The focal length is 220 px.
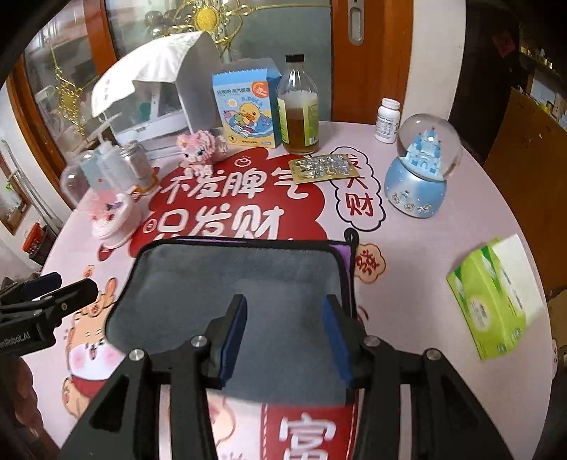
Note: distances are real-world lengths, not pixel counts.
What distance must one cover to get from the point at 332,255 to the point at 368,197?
0.454 ft

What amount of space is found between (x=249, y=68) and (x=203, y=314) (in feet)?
1.334

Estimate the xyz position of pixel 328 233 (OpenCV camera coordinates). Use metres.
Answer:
(0.060, -0.014, 0.288)

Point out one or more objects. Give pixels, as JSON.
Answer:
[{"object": "green tissue pack", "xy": [496, 297]}]

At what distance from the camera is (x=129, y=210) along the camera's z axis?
30.1 cm

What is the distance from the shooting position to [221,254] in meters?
0.270

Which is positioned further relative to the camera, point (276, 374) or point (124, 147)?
point (124, 147)

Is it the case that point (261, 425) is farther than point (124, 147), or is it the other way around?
point (124, 147)

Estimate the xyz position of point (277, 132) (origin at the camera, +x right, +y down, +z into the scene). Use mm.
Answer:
(-14, -224, 399)

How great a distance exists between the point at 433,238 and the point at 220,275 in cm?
30.4

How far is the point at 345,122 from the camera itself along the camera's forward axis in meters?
0.510

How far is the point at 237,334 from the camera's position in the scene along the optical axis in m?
0.091

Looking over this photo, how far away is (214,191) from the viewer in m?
0.357

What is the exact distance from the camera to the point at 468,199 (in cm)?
30.9

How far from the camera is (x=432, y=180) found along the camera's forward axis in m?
0.235

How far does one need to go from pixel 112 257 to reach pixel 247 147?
35.1 cm

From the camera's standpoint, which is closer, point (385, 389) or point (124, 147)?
point (385, 389)

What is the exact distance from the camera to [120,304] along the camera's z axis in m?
0.216
